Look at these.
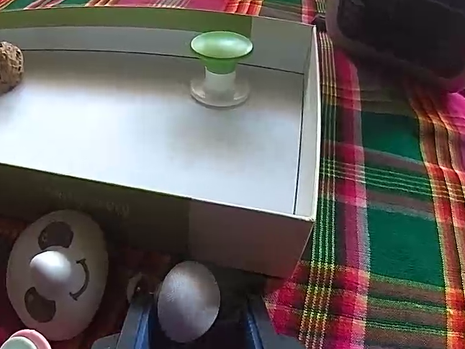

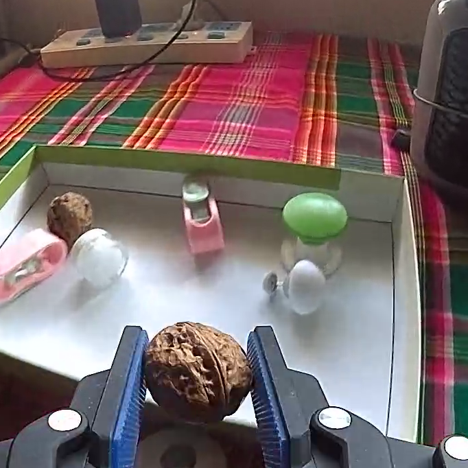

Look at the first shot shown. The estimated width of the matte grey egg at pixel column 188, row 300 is 21 mm.
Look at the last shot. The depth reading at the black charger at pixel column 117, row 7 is 436 mm.
